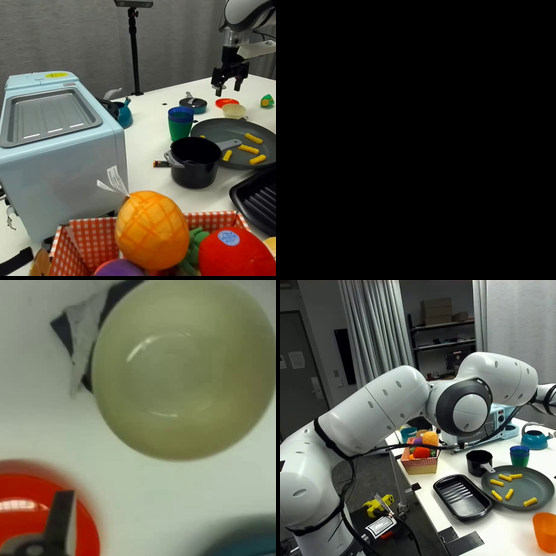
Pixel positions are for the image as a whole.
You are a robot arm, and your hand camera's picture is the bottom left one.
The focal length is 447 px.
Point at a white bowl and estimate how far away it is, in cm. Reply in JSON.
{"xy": [184, 367], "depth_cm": 22.2}
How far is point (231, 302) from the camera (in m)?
0.203
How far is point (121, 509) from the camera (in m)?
0.261
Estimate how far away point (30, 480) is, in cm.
24.7
